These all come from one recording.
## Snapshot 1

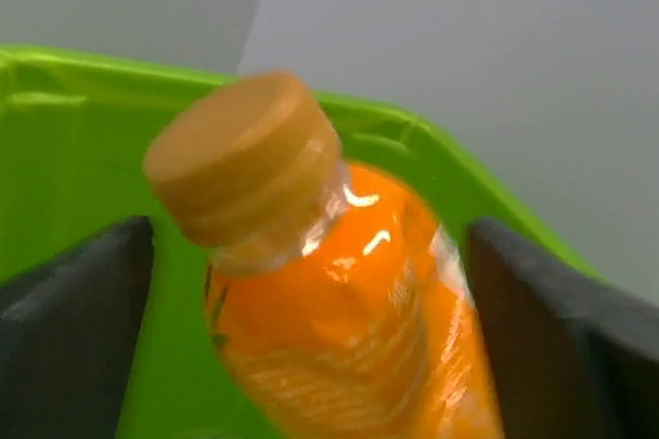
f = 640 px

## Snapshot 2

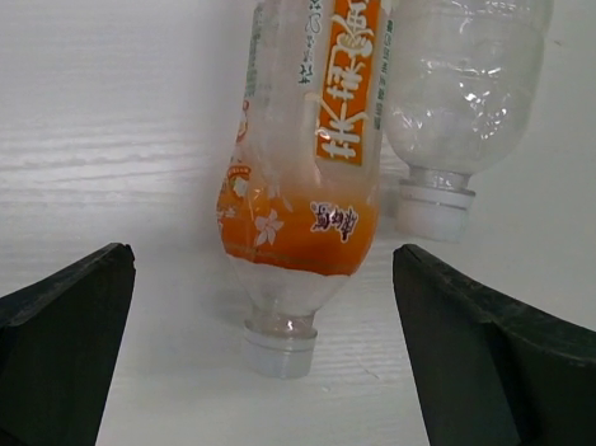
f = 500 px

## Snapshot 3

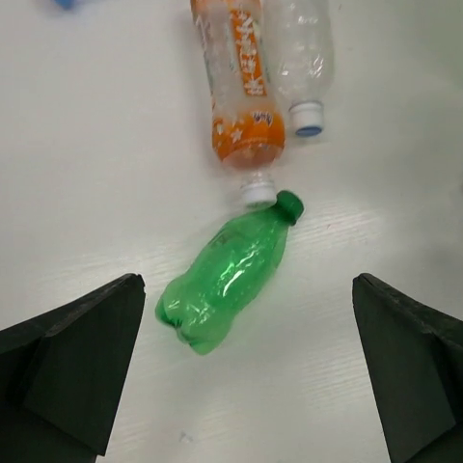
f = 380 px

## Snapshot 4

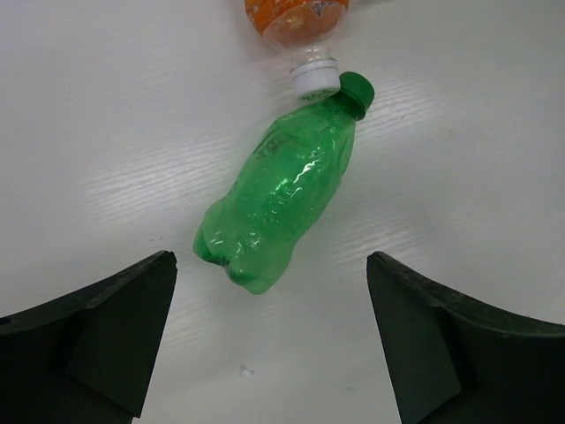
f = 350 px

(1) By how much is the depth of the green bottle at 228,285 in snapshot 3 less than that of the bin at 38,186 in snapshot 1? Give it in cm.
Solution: 5 centimeters
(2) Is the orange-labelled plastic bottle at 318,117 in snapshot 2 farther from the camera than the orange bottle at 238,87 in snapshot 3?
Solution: No
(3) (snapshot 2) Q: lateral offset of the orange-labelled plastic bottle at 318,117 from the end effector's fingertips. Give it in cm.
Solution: Right by 2 centimeters
